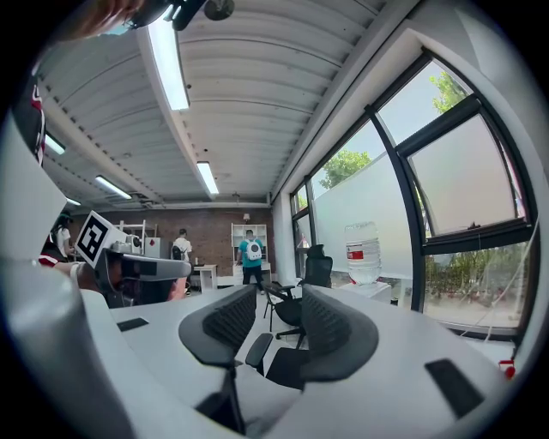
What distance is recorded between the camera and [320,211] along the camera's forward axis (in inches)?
96.26

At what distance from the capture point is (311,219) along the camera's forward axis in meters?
2.620

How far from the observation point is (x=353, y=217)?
1619 mm

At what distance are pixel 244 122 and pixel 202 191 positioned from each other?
2.899m

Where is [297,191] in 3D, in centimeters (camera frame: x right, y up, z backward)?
(59.1, 79.9, -356.4)

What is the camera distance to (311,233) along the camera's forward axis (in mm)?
2593

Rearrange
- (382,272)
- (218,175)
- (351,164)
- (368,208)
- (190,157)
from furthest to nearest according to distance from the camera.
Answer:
(218,175) > (190,157) > (351,164) > (368,208) > (382,272)

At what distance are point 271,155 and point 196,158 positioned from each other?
5.080 ft

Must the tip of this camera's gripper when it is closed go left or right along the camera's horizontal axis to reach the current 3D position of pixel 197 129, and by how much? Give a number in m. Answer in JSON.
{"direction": "left", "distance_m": 1.246}

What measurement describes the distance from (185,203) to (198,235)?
1158 mm

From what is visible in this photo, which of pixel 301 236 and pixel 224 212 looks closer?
pixel 301 236

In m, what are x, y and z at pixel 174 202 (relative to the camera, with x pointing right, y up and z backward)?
(-3.629, 0.616, -3.912)

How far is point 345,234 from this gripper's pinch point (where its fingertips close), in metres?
1.038

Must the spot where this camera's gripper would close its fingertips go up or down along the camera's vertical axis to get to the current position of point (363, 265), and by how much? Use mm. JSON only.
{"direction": "down", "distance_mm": 263}

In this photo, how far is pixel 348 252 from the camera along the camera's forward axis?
879 millimetres

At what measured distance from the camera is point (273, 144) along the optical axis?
7.256 feet

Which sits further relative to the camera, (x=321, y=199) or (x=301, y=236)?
(x=301, y=236)

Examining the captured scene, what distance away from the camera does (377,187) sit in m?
1.222

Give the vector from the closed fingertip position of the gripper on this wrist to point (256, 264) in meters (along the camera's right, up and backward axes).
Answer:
(-0.493, -1.103, -3.128)

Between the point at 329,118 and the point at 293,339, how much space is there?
3018 mm

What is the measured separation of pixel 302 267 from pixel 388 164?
3.020m

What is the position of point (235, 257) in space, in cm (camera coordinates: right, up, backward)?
(-131.7, -122.0, -399.1)

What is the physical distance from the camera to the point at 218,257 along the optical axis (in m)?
3.927

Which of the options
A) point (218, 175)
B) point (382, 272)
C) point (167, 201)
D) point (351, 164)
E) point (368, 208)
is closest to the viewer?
point (382, 272)

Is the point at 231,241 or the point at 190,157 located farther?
the point at 231,241

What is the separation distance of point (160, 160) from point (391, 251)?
13.652 feet

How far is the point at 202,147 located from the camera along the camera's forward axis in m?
2.049
